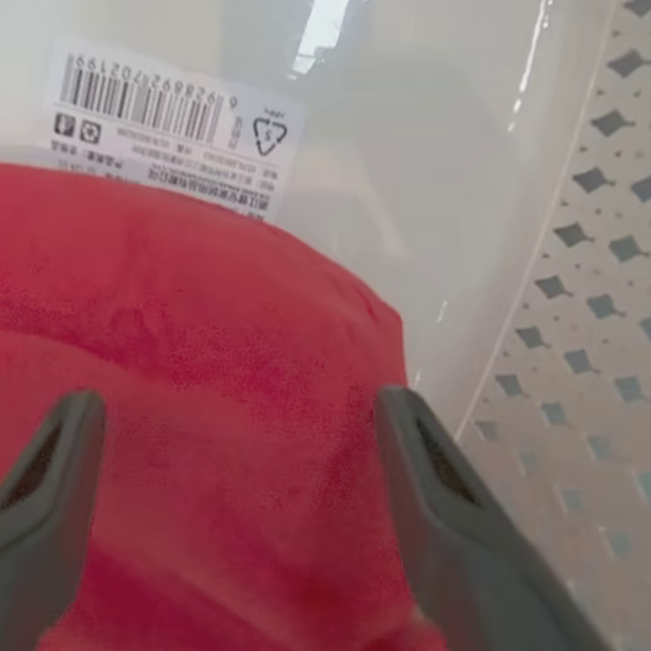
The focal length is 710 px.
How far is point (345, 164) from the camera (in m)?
0.17
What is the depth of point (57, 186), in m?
0.15
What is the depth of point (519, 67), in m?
0.16
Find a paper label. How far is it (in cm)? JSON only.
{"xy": [174, 129], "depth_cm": 17.4}
